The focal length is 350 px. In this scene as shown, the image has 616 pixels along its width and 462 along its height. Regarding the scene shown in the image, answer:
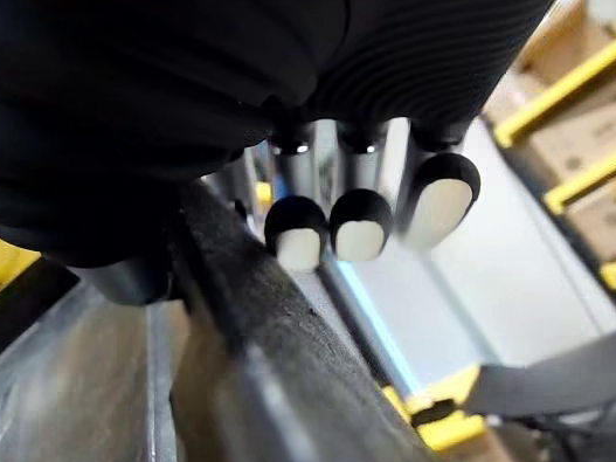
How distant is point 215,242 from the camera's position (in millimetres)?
92

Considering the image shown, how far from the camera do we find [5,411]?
13.3cm

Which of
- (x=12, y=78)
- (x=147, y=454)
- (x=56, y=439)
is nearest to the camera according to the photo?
(x=12, y=78)

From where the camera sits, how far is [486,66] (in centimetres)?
7.6

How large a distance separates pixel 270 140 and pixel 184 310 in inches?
2.48

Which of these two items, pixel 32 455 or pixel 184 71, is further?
pixel 32 455

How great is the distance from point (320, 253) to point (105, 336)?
0.074m

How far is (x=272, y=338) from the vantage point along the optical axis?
0.221 feet

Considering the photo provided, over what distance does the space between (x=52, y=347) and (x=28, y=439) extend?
3.4cm

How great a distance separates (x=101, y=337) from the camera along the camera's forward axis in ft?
0.369

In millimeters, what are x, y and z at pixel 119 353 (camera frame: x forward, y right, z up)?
(99, -54, -35)

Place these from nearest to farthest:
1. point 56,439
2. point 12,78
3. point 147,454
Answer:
point 12,78 → point 147,454 → point 56,439

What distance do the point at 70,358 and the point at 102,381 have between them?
32mm

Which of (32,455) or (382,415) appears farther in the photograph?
(32,455)

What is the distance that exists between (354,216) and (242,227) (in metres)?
0.037

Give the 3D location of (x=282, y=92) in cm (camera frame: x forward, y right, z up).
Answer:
(7.0, -0.5, 2.6)

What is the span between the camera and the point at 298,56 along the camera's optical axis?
0.211 ft

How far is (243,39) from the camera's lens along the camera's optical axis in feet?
0.188

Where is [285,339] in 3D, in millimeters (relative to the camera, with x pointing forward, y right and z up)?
(71, -4, -22)

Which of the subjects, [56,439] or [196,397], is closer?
[196,397]

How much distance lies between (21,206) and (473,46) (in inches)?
3.42

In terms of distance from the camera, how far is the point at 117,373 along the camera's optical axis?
0.096 m

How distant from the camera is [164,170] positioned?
68mm
